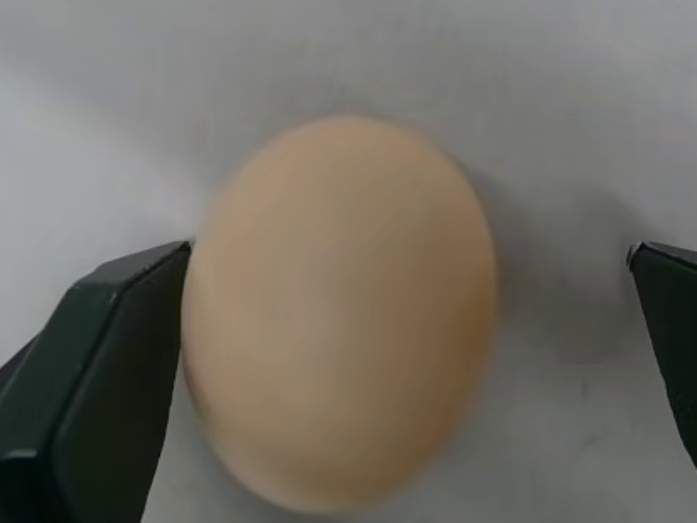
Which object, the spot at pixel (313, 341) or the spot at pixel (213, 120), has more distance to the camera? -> the spot at pixel (213, 120)
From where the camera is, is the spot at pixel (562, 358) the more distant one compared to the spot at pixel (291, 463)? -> yes
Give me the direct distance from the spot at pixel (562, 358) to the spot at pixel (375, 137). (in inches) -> 1.8 in
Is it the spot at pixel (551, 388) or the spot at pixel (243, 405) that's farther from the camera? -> the spot at pixel (551, 388)
